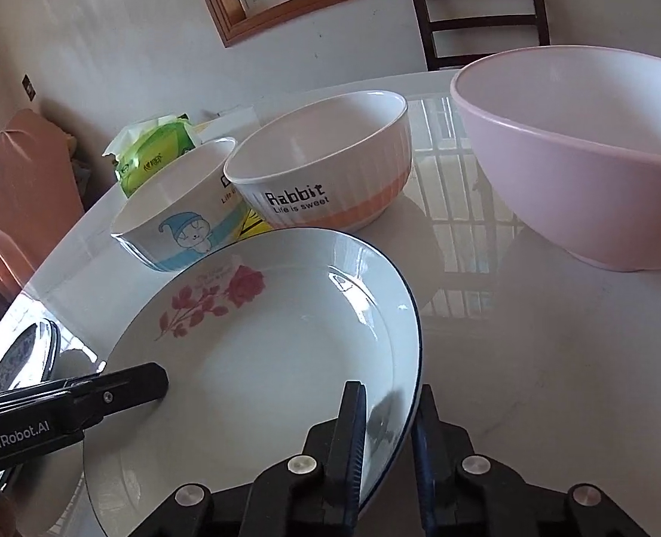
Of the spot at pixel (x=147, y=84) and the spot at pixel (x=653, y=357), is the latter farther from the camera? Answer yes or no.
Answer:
No
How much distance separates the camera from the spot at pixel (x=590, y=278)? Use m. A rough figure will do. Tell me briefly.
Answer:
Its depth is about 0.13 meters.
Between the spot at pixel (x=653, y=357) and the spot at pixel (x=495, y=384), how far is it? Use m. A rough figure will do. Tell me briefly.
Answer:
It's about 0.07 meters.
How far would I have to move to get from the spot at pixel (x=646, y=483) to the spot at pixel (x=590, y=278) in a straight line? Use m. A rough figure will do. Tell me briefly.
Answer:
~0.09 meters
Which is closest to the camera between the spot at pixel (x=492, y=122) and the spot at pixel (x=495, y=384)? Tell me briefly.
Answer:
That would be the spot at pixel (x=492, y=122).
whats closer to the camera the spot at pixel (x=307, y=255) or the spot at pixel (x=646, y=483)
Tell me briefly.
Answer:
Looks like the spot at pixel (x=646, y=483).
